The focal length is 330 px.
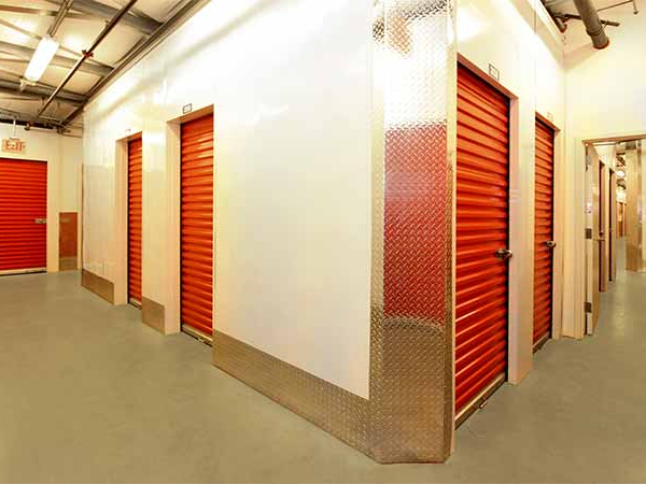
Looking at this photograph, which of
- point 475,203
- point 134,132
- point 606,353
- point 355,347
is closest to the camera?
point 355,347

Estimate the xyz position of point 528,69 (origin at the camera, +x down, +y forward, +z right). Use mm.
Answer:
(-1646, 3082, 1956)

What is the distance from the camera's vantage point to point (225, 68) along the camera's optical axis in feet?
10.4

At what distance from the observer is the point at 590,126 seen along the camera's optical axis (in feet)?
12.8

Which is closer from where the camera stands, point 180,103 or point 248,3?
point 248,3

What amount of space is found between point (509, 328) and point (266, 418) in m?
2.26

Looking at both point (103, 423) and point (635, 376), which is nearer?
point (103, 423)

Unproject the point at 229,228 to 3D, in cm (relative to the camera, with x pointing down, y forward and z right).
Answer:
(-13, 314, -88)

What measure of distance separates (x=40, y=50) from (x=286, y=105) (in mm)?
4306

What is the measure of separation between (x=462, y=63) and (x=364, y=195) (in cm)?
125

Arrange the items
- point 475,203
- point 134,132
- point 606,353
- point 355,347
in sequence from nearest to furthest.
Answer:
1. point 355,347
2. point 475,203
3. point 606,353
4. point 134,132

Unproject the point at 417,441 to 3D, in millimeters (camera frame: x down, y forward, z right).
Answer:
(1186, 1933, 561)

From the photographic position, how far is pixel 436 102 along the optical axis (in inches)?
74.9

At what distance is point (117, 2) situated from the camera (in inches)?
160

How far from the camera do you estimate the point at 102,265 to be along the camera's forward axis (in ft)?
19.5

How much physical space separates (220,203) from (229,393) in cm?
173

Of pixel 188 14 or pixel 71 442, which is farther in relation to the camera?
pixel 188 14

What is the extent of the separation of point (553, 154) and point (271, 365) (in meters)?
4.13

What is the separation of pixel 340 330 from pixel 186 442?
1213mm

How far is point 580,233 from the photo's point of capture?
13.1 feet

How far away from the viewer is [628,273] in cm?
832

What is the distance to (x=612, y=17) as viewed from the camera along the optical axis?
386cm

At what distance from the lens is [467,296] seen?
2.44m
